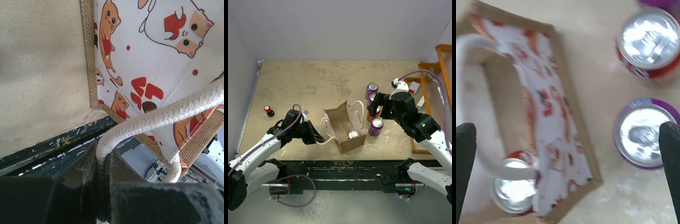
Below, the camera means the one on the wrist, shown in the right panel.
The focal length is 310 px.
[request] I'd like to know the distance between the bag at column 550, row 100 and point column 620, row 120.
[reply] I'd say 78 millimeters.
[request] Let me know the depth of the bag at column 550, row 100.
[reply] 316 millimeters or so.
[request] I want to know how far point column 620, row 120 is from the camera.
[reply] It's 279 millimeters away.
